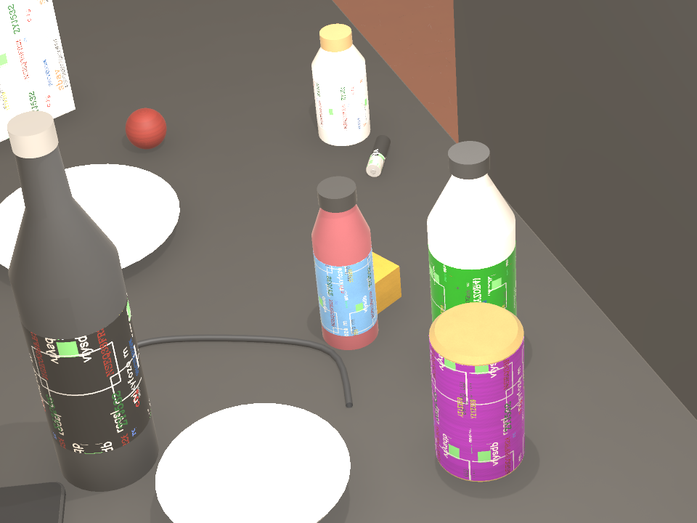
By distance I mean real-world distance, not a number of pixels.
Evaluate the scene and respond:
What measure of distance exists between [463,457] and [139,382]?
24.1cm

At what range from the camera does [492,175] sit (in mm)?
2188

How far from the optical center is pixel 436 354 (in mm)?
1075

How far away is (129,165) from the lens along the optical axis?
149.5 cm

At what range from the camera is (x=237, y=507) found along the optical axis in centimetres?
112.8

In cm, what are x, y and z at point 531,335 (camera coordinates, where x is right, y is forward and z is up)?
(14.8, 125.8, -6.0)

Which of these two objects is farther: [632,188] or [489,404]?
[632,188]

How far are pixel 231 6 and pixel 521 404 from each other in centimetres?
77.2

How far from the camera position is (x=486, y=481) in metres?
1.130

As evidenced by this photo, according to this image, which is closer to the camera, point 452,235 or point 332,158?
point 452,235

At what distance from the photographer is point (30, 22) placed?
59.13 inches

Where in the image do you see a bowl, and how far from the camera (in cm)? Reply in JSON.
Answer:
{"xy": [253, 468], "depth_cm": 115.8}

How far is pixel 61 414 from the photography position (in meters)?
1.113

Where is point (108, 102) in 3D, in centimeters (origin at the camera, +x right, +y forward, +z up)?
(-24.5, 158.9, 16.2)

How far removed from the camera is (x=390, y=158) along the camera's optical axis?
1.471 m

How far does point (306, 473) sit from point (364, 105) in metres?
0.454

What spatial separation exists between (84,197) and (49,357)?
0.393m

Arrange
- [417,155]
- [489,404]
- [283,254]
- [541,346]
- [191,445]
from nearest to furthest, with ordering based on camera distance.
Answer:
[489,404] < [191,445] < [541,346] < [283,254] < [417,155]
